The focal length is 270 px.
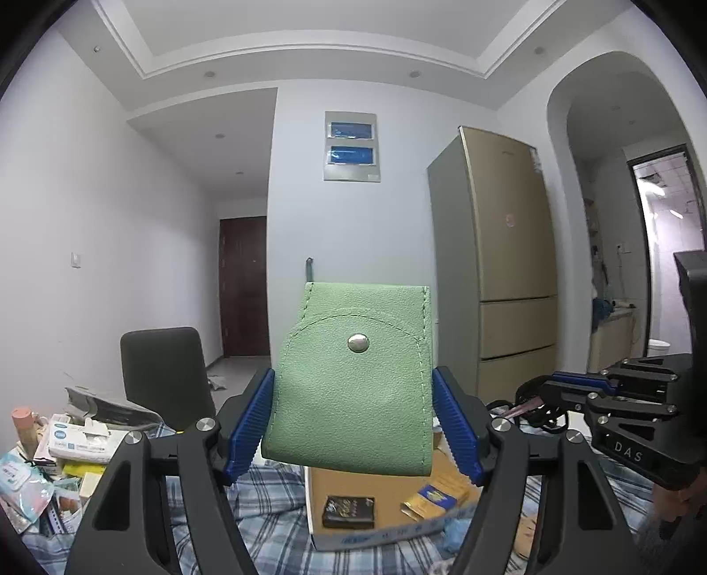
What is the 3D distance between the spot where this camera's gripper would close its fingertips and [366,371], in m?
0.018

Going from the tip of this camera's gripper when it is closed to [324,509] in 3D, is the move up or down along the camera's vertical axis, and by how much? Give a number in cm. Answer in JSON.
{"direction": "down", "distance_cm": 22.8}

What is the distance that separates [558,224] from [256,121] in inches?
93.52

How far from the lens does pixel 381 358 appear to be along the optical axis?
0.386ft

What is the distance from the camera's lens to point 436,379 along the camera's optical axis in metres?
0.108

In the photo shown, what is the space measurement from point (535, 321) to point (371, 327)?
51.24 inches

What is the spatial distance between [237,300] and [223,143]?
242.0 cm

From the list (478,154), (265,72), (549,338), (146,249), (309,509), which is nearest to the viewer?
(309,509)

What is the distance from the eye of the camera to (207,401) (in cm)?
96.7

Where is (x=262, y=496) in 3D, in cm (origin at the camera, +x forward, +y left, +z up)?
(27.8, 12.2, -26.5)

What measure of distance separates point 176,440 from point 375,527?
30.9cm

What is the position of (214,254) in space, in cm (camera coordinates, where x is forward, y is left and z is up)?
(374.1, 211.4, 66.7)

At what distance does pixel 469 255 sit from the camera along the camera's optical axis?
114.1 cm

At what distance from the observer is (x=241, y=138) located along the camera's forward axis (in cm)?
206.6

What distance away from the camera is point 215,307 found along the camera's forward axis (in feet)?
12.277

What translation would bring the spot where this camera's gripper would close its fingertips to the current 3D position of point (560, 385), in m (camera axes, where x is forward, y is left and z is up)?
(0.013, -0.148, -0.027)

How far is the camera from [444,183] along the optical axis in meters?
1.292

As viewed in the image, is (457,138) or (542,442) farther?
(457,138)

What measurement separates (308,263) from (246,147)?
177.5 centimetres

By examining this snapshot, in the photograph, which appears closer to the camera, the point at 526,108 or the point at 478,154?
the point at 478,154

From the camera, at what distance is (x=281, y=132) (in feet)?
4.573

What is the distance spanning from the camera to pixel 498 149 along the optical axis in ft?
3.418

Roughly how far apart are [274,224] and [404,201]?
2.489 feet

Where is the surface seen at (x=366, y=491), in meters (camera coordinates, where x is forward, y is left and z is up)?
(0.323, -0.020, -0.280)

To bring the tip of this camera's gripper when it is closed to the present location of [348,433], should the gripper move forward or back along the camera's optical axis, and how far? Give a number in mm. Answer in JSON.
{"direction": "back", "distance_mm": 34}

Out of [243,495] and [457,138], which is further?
[457,138]

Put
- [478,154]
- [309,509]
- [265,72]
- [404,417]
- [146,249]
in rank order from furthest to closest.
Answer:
[146,249], [265,72], [478,154], [309,509], [404,417]
